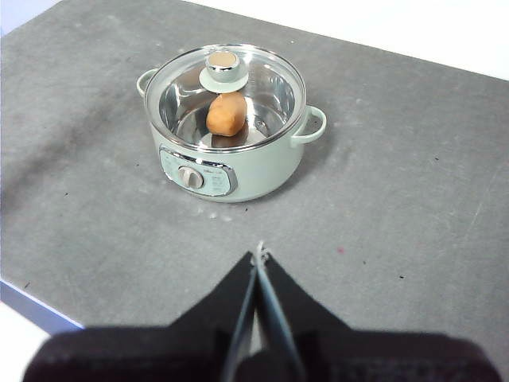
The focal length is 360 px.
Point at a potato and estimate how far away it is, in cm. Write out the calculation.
Position in the image: (225, 113)
Edge pixels: (209, 110), (245, 117)
Apparent span = sqrt((245 - 209)^2 + (117 - 110)^2) = 37 px
Actual span: about 6.0 cm
Depth = focal length * actual span / apparent span = 360 * 6.0 / 37 = 58.4 cm
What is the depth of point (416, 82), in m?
0.747
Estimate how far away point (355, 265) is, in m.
0.514
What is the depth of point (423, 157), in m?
0.628
